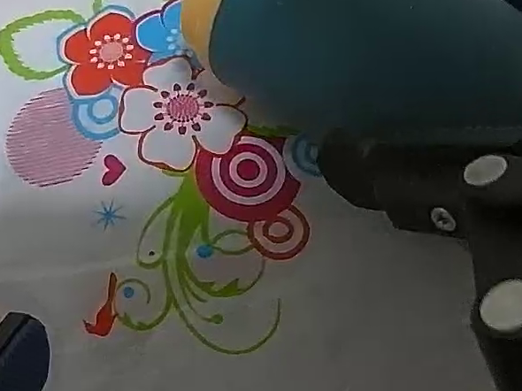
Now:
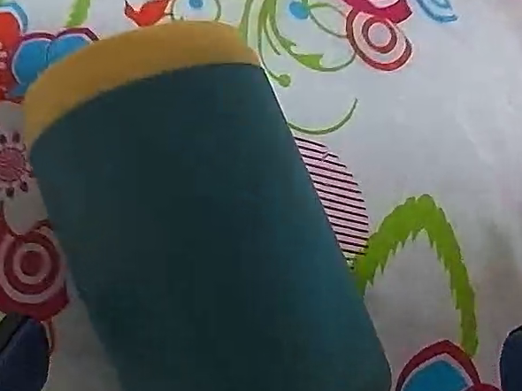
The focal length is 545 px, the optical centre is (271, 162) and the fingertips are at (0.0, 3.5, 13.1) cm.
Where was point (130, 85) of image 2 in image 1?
out of view
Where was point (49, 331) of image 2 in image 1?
[296, 212]
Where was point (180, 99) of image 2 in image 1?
out of view
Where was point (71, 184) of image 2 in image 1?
[263, 44]
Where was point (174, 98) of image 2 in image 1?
out of view
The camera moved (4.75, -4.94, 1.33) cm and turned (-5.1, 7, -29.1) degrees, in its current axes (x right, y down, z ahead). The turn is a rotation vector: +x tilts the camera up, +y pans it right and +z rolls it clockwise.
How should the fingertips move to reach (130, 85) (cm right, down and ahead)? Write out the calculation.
In image 1: out of view, so can't triangulate
Depth ≈ 11.2 cm
Right of the camera = (x - centre x) × depth / focal length = (130 - 271) × 11.2 / 545 = -2.9 cm
Down from the camera = (y - centre y) × depth / focal length = (85 - 162) × 11.2 / 545 = -1.6 cm
Offset = (right, down, depth) - fingertips = (-2.9, -1.6, 11.2) - (0.0, 3.5, 13.1) = (-2.9, -5.1, -1.9) cm
Would closing now pinch that exact spot? no
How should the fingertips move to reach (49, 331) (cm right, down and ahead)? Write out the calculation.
In image 1: (296, 212)
Lens distortion: too large to triangulate
Depth ≈ 14.1 cm
Right of the camera ≈ -6.3 cm
Down from the camera ≈ 4.8 cm
Offset = (right, down, depth) - fingertips = (-6.3, 4.8, 14.1) - (0.0, 3.5, 13.1) = (-6.3, 1.3, 1.0) cm
Would closing now pinch that exact spot? no
